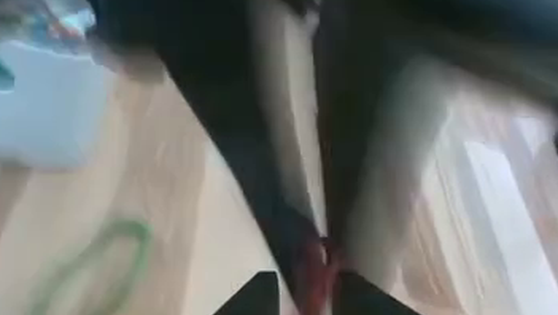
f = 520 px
> The spot at (414, 226) is how far from the camera, in m?
0.352 m
> Estimate the distance from the camera to the spot at (54, 309). In m, please.
0.220 m
> How much farther from the viewer is the spot at (523, 101) than the spot at (164, 311), in m?
0.319 m
